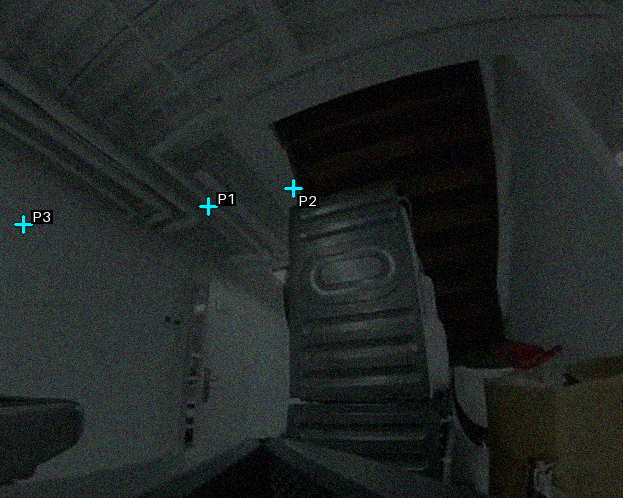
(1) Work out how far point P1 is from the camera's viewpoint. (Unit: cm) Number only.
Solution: 206.5
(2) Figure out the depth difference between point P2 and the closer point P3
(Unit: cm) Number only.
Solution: 91.2
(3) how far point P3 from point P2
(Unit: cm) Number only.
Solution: 182.5
